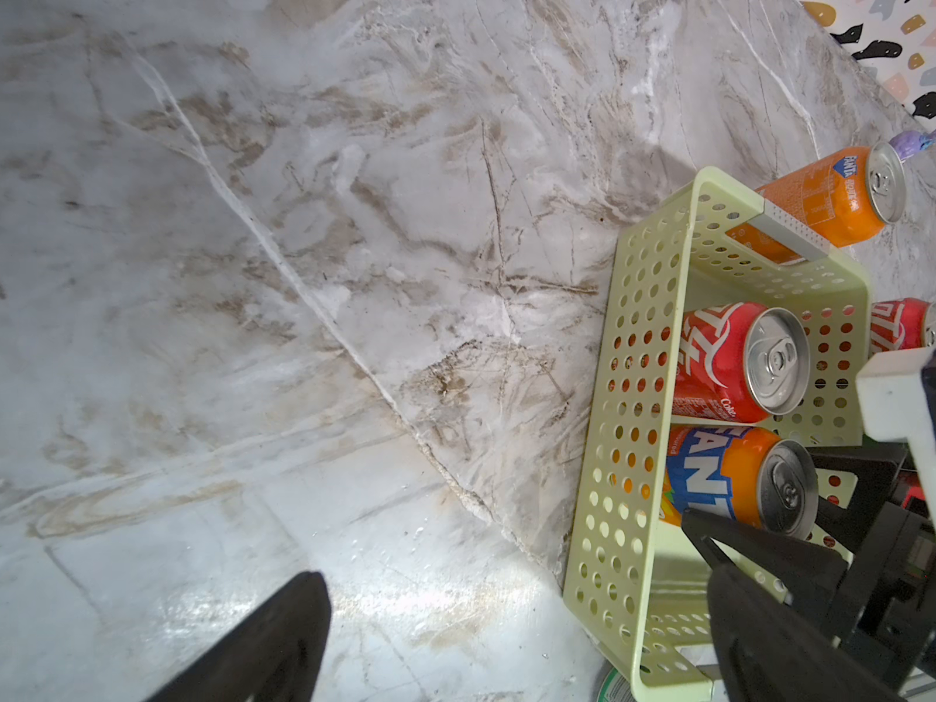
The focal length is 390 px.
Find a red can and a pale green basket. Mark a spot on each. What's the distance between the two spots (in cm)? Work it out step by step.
Red can: at (743, 347), depth ≈ 20.4 cm
Pale green basket: at (635, 593), depth ≈ 21.8 cm
Offset in the image plane ≈ 13.7 cm
Depth offset = 21.8 − 20.4 = 1.4 cm
Total distance = √(offset in the image plane² + depth offset²) = √(13.7² + 1.4²) = 13.8 cm
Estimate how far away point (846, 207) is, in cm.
27.9
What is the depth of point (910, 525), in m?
0.182
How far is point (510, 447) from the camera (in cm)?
27.1
